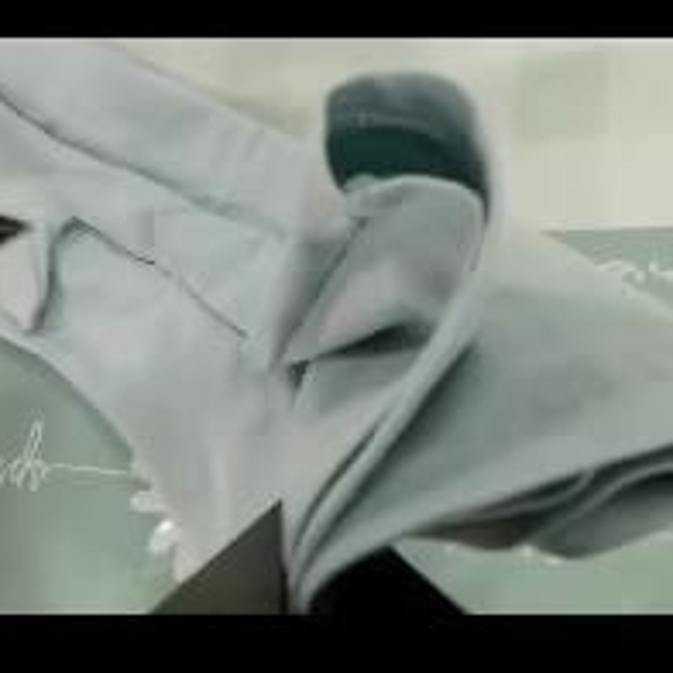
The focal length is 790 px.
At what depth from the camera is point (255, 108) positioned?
41.7cm

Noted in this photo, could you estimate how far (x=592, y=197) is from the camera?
1.151 feet

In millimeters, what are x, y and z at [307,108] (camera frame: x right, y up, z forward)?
(-15, 116, 405)

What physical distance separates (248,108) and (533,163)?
0.500 feet

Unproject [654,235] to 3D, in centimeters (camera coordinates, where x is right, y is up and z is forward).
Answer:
(13.3, 4.2, 34.1)

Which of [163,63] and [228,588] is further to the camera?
[163,63]

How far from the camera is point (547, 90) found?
1.181 feet

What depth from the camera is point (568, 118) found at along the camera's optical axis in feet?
1.17

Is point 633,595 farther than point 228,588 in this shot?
Yes

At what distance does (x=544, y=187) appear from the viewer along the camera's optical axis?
14.13 inches

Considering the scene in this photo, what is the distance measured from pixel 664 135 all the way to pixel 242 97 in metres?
0.21

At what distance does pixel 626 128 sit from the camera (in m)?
0.35

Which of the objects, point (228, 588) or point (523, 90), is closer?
point (228, 588)

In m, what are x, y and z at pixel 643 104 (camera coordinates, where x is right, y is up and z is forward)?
(0.129, 0.097, 0.344)

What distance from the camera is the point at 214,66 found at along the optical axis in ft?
1.39

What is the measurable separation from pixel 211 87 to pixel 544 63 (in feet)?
0.57

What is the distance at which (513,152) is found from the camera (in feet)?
1.20

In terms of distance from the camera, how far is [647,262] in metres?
0.34

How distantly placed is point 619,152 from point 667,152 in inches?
0.73

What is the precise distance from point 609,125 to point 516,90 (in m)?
0.04

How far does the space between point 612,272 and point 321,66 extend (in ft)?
0.58
